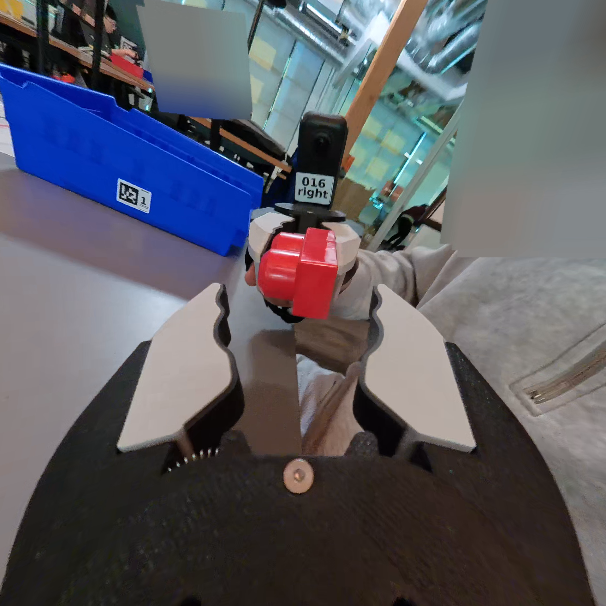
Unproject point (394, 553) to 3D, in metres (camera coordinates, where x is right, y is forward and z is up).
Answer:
(0.015, 0.041, -0.040)

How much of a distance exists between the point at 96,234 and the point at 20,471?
24.7 cm

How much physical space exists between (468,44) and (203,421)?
163.68 inches

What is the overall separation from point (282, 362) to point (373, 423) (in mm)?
194

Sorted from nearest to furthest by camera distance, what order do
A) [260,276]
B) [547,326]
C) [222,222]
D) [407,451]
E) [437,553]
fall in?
[437,553]
[407,451]
[260,276]
[547,326]
[222,222]

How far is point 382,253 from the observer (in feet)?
1.324

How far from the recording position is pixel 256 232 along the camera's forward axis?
0.173m

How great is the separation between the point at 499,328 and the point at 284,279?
0.600ft

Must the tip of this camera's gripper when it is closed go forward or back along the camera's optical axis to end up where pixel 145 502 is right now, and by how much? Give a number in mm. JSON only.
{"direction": "back", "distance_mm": 98}

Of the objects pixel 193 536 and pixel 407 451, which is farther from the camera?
pixel 407 451

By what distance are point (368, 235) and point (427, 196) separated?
3.675 ft

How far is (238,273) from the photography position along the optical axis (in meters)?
0.365

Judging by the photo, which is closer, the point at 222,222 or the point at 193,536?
the point at 193,536

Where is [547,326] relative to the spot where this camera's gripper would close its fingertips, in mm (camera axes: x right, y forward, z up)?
(170, 31, -26)

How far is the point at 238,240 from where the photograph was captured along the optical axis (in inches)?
14.54

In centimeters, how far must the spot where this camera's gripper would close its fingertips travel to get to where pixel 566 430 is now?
17.3

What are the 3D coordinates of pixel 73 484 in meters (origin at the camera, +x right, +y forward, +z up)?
(-0.047, 0.052, -0.037)

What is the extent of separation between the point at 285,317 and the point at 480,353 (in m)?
0.191

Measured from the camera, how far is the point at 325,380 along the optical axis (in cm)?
38.1

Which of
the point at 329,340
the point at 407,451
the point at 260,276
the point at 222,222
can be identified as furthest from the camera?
the point at 329,340

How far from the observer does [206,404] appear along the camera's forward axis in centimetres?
6.8

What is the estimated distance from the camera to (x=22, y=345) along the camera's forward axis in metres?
0.160

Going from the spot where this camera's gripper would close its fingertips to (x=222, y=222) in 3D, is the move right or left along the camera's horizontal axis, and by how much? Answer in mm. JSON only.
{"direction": "left", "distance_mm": 110}

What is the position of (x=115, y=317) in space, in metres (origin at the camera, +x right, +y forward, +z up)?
(-0.153, 0.207, -0.012)

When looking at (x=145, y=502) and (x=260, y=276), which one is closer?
(x=145, y=502)

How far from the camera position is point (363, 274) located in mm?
345

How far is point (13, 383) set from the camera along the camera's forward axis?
0.465 ft
